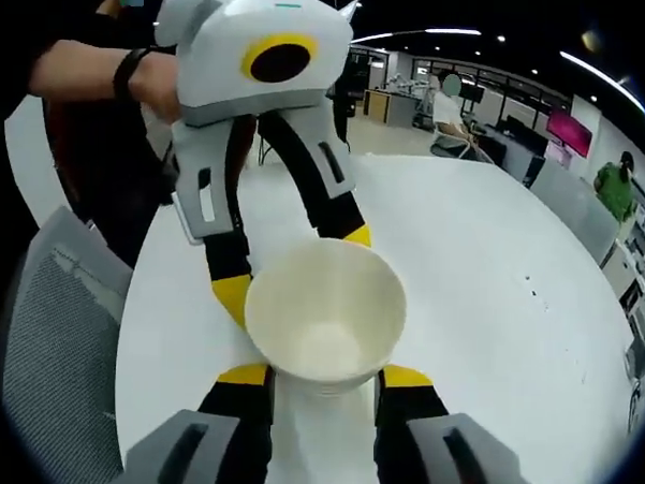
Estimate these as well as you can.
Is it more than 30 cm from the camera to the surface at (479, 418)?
No.
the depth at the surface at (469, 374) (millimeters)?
Approx. 167 mm.
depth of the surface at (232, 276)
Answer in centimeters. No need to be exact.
Approx. 11 cm.
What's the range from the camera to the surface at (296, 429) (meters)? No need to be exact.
Approx. 0.14 m.
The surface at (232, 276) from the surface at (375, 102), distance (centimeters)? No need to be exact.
Approx. 499 cm.
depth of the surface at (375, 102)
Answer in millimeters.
Approx. 3977 mm.
